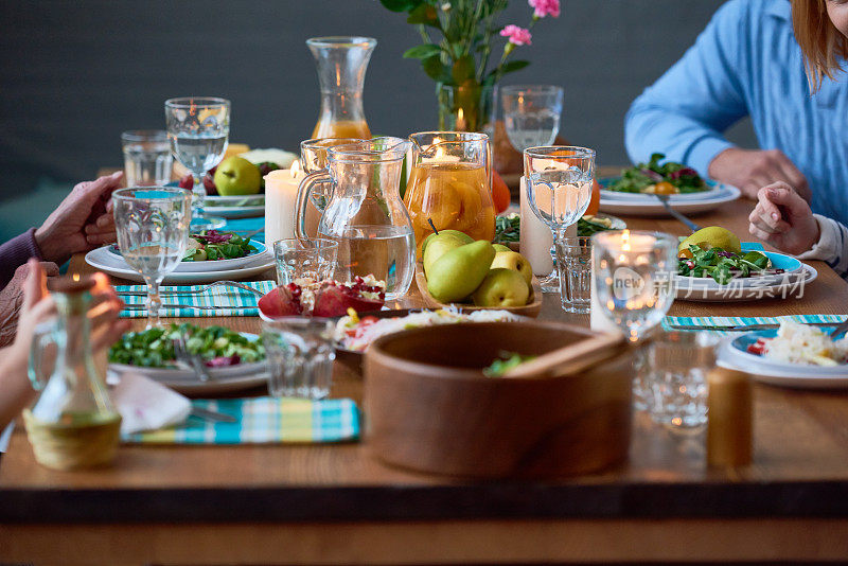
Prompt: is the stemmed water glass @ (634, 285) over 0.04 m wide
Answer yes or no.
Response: yes

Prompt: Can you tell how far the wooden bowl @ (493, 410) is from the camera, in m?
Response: 1.44 m

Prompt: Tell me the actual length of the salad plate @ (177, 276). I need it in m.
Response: 0.27 m

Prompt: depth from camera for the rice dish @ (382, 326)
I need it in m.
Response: 1.80 m

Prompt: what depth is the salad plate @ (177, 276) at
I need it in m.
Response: 2.23 m

